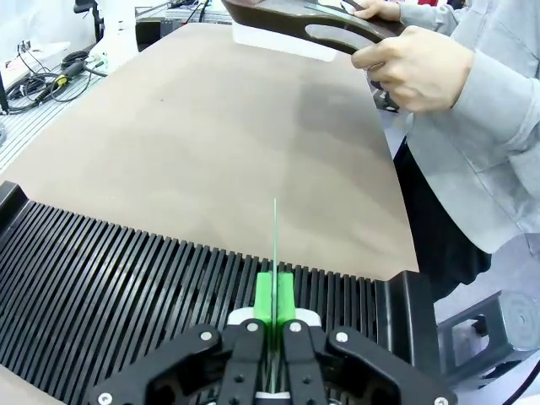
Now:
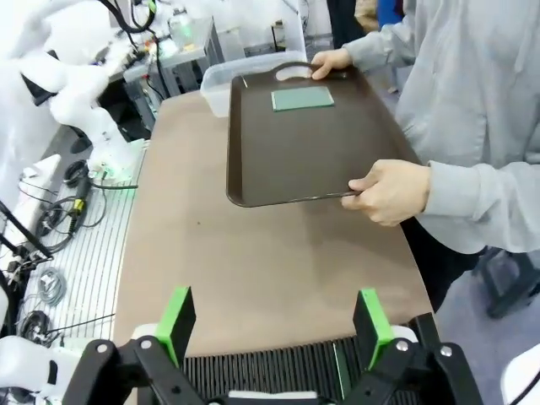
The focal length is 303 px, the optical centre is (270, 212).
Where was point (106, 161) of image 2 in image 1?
[108, 53]
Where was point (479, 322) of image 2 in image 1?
hidden
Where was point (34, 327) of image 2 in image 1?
out of view
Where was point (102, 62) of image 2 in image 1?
out of view
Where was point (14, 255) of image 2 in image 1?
out of view
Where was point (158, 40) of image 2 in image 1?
out of view
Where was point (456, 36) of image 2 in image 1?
out of view
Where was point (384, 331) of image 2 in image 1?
on the gripper
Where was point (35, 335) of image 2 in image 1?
out of view
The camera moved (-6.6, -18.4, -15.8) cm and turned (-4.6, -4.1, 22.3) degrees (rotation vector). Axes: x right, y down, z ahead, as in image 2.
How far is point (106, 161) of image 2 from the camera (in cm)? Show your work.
Match in image 1: (108, 53)
Lens distortion: too large to triangulate
Estimated depth ≈ 97.0 cm
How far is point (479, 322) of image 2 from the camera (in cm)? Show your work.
Match in image 1: hidden, so can't triangulate
Estimated depth ≈ 110.9 cm
